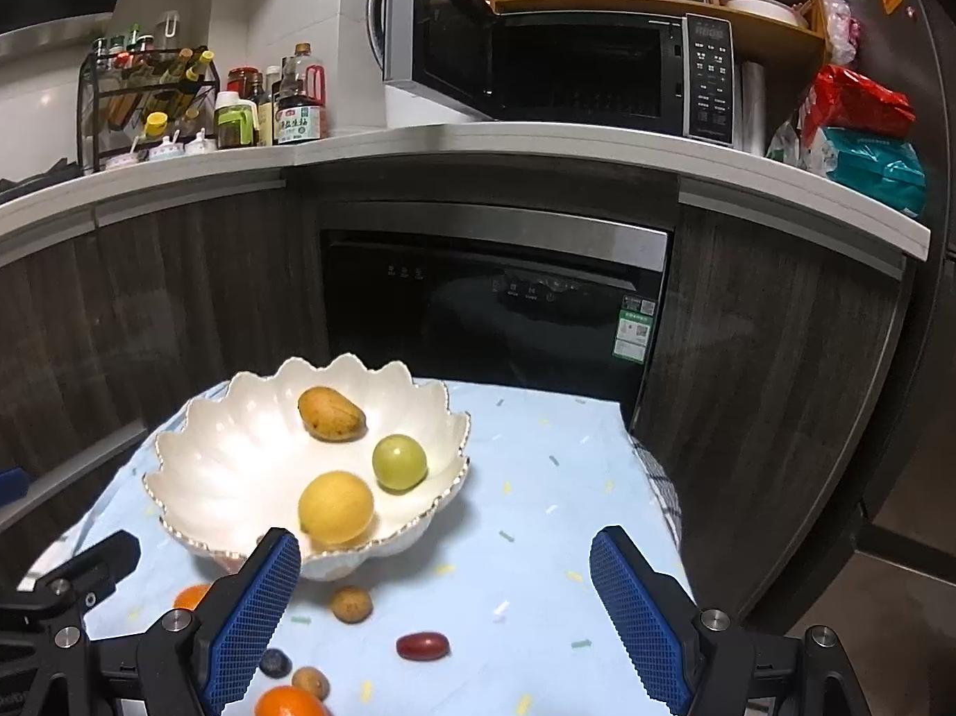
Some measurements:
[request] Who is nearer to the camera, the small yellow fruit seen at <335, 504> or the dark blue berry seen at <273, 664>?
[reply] The dark blue berry
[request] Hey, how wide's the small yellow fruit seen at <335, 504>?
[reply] 5.4 centimetres
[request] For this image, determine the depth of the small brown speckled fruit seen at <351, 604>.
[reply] 25.8 centimetres
